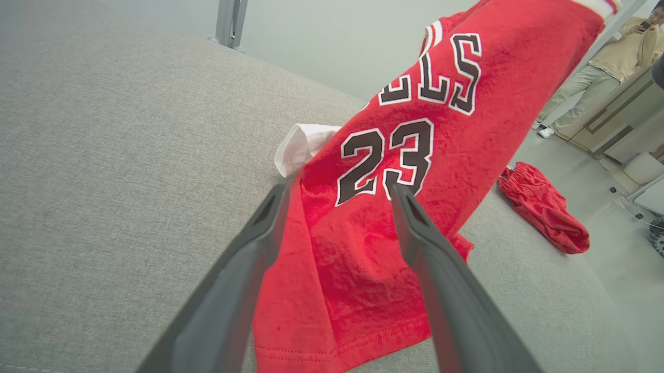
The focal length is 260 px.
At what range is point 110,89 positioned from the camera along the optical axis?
0.816 feet

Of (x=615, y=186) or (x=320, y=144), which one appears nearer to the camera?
(x=320, y=144)

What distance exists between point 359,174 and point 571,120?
11.075 feet

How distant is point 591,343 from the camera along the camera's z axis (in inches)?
12.37

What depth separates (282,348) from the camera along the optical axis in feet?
0.593

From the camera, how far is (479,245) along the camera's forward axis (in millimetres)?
322

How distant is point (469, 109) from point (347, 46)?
0.603 metres

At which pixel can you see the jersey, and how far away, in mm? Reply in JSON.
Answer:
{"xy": [405, 155], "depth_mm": 218}

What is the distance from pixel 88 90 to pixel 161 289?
213 millimetres

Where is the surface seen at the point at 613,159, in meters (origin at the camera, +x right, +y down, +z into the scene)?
(3.267, -0.225, 2.773)

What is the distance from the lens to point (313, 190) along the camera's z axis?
23.4 centimetres

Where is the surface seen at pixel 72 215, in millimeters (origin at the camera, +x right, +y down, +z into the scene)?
(-187, 26, 173)

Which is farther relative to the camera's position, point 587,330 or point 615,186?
point 615,186

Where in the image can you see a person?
(611, 62)

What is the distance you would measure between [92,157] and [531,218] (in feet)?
1.906

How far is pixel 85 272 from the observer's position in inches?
6.37

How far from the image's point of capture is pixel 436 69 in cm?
19.8

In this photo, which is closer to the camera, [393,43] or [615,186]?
[393,43]

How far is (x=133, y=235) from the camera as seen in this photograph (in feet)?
0.599
